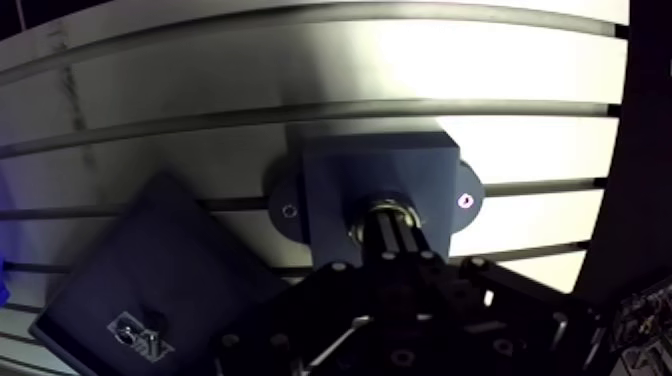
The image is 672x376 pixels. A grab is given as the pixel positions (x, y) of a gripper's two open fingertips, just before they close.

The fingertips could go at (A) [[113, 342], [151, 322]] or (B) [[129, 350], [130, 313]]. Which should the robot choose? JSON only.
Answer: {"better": "B", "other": "blocked"}

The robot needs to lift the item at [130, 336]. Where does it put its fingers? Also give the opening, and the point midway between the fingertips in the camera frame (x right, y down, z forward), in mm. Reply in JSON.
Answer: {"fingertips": [[125, 351], [132, 309]], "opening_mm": 56, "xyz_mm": [-150, 109, 257]}

